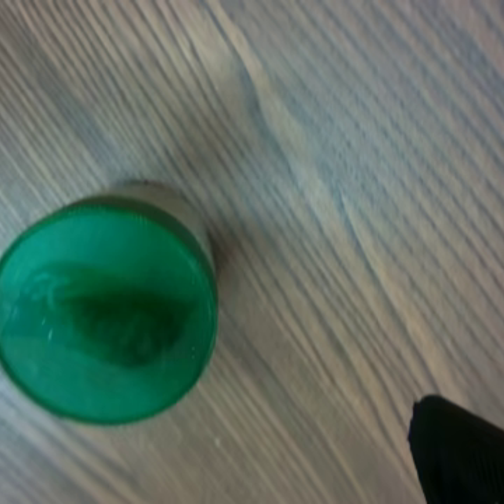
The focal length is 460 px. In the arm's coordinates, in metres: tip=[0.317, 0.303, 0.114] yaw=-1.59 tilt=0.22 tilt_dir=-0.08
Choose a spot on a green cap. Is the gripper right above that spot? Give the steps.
Green cap: at (104, 296)
Where the gripper would land: (193, 350)
Gap right in the picture ≈ -0.024 m
Gap up in the picture ≈ 0.016 m
Picture right, in the arm's axes = (cos(yaw), sin(yaw)) = (cos(-1.59), sin(-1.59)) = (-0.019, -1.000)
Picture up, in the arm's axes = (-sin(yaw), cos(yaw)) = (1.000, -0.019)
Move = gap right × picture right + gap up × picture up = -0.024 × (-0.019, -1.000) + 0.016 × (1.000, -0.019) = (0.016, 0.024) m
Target = tip + move = (0.317, 0.303) + (0.016, 0.024) = (0.333, 0.327) m
Length of the move = √(0.016² + 0.024²) = 0.029 m
Lined up (within 0.02 m)? 0.029 ≥ 0.02, so no
